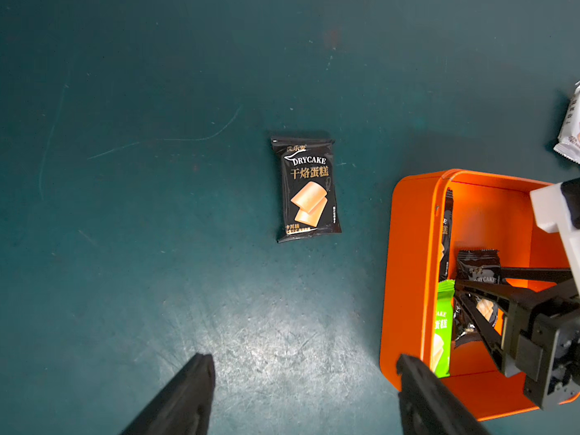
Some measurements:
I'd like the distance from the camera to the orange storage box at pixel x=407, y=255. roughly 218 mm
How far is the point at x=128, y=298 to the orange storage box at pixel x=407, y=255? roughly 209 mm
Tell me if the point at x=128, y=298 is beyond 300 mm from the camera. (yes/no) no
